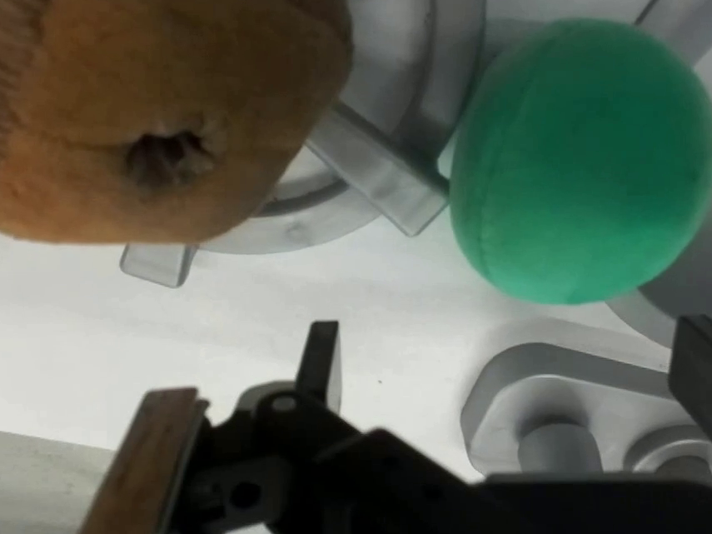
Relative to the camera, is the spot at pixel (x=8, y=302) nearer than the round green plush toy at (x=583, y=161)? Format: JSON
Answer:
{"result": false}
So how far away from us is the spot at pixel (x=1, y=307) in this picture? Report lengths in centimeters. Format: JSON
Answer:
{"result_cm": 22.4}
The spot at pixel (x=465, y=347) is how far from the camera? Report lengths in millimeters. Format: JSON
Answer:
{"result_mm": 224}
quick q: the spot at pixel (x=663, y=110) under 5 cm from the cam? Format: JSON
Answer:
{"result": false}
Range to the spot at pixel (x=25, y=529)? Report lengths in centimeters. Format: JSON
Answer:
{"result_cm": 102.6}
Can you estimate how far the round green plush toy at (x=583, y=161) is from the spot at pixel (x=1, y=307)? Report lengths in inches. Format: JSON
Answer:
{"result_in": 7.9}
